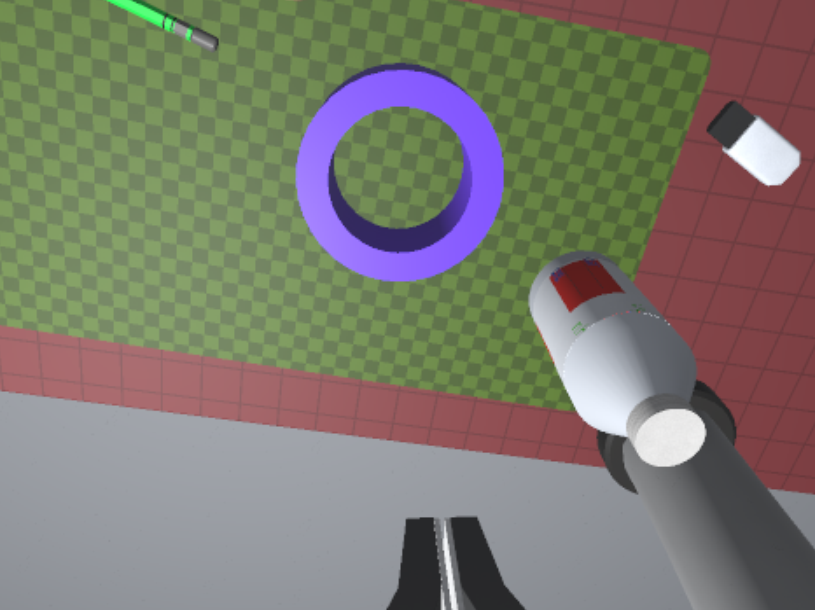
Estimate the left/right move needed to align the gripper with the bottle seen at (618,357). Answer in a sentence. Centering the tool tip on the bottle seen at (618,357) calls for a sideways translation of 10 centimetres right.
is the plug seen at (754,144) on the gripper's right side Yep
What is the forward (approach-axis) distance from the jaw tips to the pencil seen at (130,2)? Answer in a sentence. Along where the gripper points, the separation between its tips and the pencil seen at (130,2) is 31 centimetres.
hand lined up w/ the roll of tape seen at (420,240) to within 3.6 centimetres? Yep
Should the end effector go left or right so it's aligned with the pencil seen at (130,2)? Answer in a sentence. With the gripper as reference, the pencil seen at (130,2) sits to the left.
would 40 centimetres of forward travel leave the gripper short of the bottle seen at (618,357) Nope
